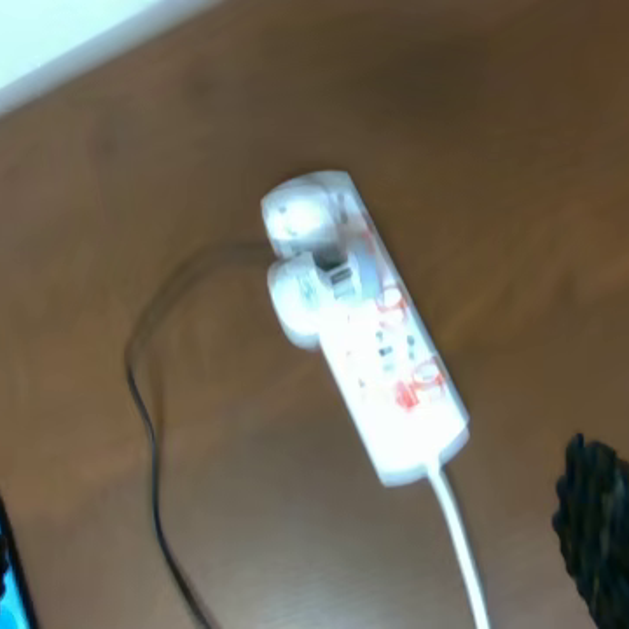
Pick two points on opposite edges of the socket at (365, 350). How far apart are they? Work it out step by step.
Physical size ≈ 29.0 cm
Edges: (282, 184), (480, 579)
Size in the image = √((480 - 282)² + (579 - 184)²) = 442 px
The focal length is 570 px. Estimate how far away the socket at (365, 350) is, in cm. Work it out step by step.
Depth = focal length · physical size / size in the image = 570 · 29.0 / 442 = 37.4 cm
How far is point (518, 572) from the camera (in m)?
0.35
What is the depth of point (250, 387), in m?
0.41
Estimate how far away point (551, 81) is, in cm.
39.4
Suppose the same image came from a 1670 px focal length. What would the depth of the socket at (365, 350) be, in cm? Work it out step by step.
Depth = focal length · physical size / size in the image = 1670 · 29.0 / 442 = 109.6 cm
